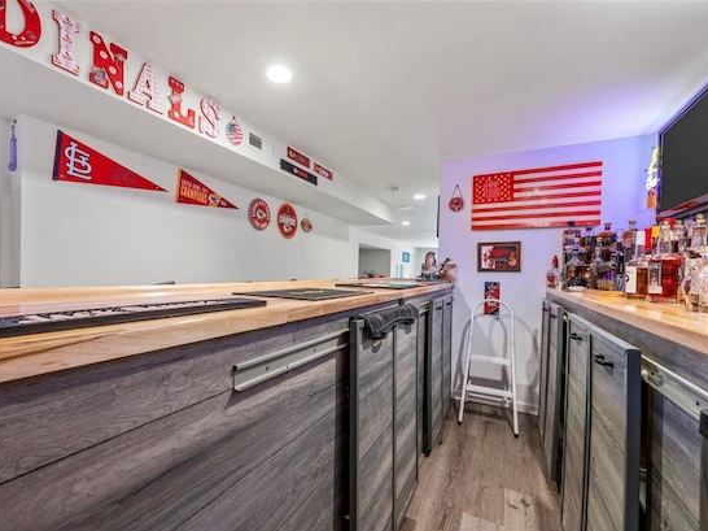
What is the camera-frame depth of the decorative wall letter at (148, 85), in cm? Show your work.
Edges: (145, 62), (145, 108)
Actual size parallel to the image plane ≈ 29.4 cm
Apparent size = 108 - 62 = 46 px
Focal length ≈ 330 px
Depth = focal length * actual size / apparent size = 330 * 29.4 / 46 = 210.9 cm
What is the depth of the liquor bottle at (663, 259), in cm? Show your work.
Edges: (668, 219), (664, 300)
Actual size parallel to the image plane ≈ 29.8 cm
Apparent size = sqrt((668 - 664)^2 + (300 - 219)^2) = 81 px
Depth = focal length * actual size / apparent size = 330 * 29.8 / 81 = 121.4 cm
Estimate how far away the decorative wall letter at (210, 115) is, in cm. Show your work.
Edges: (210, 99), (207, 136)
Actual size parallel to the image plane ≈ 29.3 cm
Apparent size = sqrt((210 - 207)^2 + (136 - 99)^2) = 37 px
Depth = focal length * actual size / apparent size = 330 * 29.3 / 37 = 261.3 cm
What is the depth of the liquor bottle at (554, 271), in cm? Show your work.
Edges: (553, 255), (553, 288)
Actual size parallel to the image plane ≈ 30.4 cm
Apparent size = 288 - 255 = 33 px
Depth = focal length * actual size / apparent size = 330 * 30.4 / 33 = 304.0 cm
